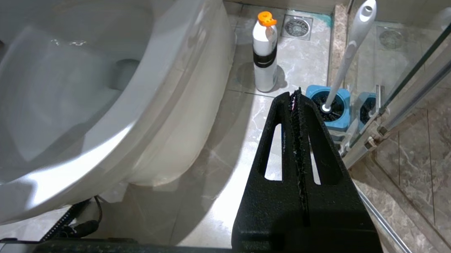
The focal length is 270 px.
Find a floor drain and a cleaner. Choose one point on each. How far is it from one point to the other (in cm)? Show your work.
Floor drain: at (296, 26), depth ≈ 90.3 cm
Cleaner: at (265, 29), depth ≈ 57.9 cm
Gap across the image ≈ 15.8 cm
Depth gap = 90.3 - 57.9 = 32.4 cm
Distance = √(gap across the image² + depth gap²) = √(15.8² + 32.4²) = 36.0 cm
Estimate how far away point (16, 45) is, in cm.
45.7
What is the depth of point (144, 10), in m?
0.48
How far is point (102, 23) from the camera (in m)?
0.52
